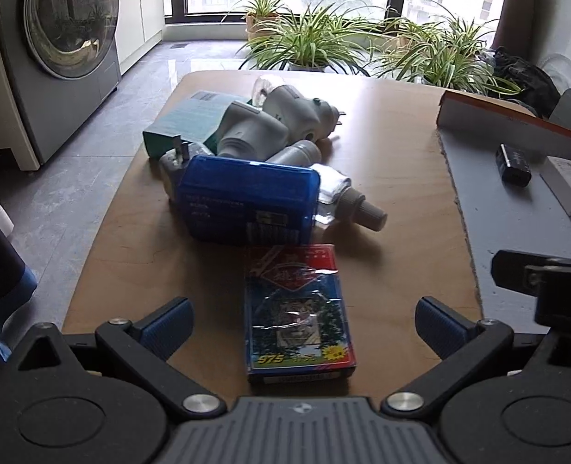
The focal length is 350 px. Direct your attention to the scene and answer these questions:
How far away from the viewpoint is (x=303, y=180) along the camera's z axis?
0.691 ft

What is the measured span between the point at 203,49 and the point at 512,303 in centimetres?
178.1

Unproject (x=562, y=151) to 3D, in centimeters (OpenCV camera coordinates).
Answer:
(37.5, -10.8, 35.0)

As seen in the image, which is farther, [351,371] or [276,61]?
[276,61]

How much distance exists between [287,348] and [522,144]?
399 mm

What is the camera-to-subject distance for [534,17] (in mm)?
1198

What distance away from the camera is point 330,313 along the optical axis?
0.634 ft

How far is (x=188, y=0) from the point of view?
1.595m

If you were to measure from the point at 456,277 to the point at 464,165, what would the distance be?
0.513 feet

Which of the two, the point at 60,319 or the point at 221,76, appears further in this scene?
the point at 60,319

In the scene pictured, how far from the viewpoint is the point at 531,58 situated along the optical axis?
1.302m

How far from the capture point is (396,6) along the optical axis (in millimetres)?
1534

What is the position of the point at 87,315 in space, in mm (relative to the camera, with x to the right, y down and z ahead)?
(-134, 57, 202)

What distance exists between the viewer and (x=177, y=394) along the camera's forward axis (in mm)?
64

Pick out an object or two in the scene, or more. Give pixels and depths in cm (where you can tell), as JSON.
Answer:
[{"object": "washing machine", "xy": [57, 25], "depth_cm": 71.0}, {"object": "green box", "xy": [189, 120], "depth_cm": 30.9}, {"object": "clear bottle", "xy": [348, 201]}, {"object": "wooden table", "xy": [399, 164], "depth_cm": 32.6}, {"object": "blue plastic case", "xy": [249, 203], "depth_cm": 20.9}]

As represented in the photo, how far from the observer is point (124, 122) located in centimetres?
106.5

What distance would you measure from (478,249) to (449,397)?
22.8cm

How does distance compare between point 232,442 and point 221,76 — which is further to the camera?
point 221,76
